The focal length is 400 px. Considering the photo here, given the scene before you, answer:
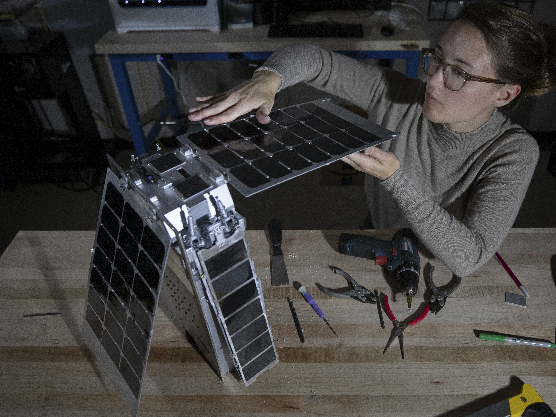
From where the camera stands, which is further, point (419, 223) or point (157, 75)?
point (157, 75)

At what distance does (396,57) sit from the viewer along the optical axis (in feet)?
6.89

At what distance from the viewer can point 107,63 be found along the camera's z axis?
2.74 metres

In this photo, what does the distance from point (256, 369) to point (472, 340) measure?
489 mm

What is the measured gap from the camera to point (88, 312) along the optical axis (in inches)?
37.6

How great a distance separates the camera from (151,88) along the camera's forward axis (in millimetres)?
2868

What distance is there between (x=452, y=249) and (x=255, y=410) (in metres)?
0.57

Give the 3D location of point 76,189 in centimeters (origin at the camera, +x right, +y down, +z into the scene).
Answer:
(-140, -14, 278)

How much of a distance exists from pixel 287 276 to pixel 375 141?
418mm

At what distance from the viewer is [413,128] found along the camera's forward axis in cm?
129

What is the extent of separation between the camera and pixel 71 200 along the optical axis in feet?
8.86

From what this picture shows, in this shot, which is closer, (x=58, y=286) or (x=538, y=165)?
(x=58, y=286)

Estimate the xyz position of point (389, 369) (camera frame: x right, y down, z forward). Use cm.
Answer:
(24, 34, 88)

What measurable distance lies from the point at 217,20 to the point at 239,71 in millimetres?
653

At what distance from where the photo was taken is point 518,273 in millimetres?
1063

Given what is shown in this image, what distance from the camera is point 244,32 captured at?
7.19ft

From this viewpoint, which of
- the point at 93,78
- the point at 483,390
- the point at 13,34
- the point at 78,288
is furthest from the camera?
the point at 93,78

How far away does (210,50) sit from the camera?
2.07m

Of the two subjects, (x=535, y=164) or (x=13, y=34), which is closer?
(x=535, y=164)

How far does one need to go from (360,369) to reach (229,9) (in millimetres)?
2066

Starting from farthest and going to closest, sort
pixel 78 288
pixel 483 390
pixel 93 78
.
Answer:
pixel 93 78
pixel 78 288
pixel 483 390

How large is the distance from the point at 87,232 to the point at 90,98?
2046 millimetres

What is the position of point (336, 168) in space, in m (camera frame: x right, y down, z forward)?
(0.39, -0.26, 2.69)
